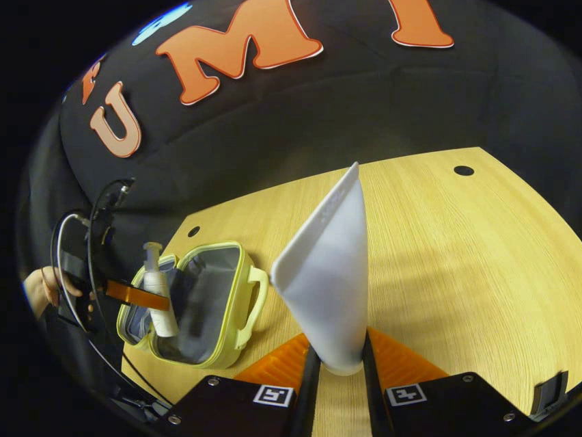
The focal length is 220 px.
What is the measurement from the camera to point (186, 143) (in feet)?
1.83

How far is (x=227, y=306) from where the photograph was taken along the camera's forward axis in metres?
0.32

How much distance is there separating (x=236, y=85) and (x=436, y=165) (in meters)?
0.56

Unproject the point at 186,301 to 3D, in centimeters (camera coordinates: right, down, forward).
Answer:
(-25.6, 20.8, 44.2)

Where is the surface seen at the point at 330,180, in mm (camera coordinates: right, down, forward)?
(111, -123, 613)

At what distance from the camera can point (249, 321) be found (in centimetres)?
30.1

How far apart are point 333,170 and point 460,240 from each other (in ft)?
1.38

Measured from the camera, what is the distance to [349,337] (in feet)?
0.30

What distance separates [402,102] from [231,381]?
2.003 ft

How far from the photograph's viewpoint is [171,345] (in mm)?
352

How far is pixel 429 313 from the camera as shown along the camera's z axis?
233 mm

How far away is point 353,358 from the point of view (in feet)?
0.34

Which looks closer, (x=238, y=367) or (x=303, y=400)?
(x=303, y=400)

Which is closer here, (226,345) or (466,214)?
(226,345)

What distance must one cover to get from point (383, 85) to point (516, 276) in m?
0.52

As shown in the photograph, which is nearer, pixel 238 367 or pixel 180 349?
pixel 238 367

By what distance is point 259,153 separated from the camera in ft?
1.94

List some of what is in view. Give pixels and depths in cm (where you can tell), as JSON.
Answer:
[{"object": "white tube", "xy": [328, 284]}, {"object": "open suitcase", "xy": [218, 311], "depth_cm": 40.5}, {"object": "wooden worktop", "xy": [478, 277], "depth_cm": 23.0}, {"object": "pump bottle", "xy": [164, 323]}]
